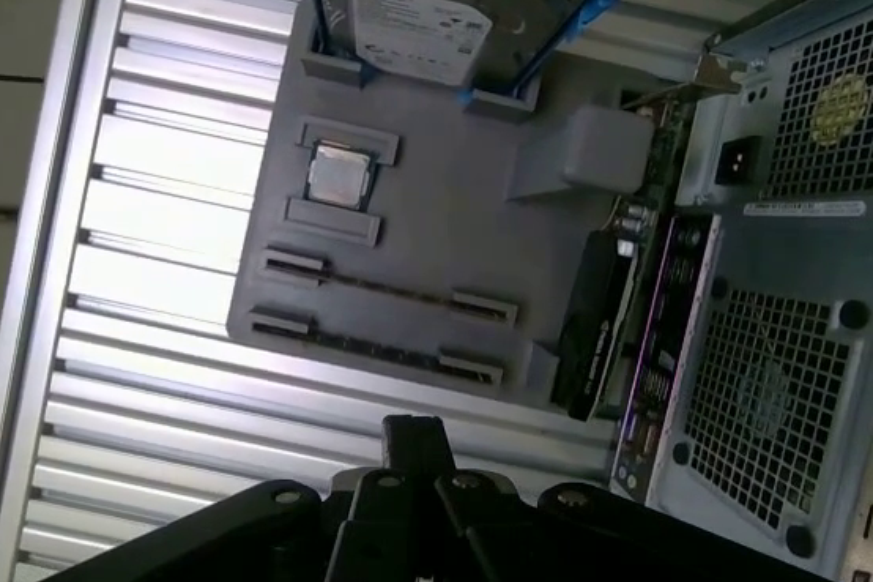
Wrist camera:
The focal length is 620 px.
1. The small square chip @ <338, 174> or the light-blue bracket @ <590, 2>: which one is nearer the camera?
light-blue bracket
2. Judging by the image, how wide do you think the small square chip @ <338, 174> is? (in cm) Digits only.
3.6
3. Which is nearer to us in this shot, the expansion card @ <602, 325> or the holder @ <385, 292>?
expansion card
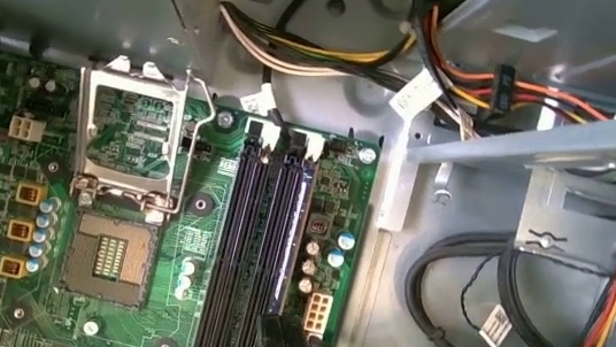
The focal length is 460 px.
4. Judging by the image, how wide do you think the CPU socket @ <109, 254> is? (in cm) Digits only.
4.1
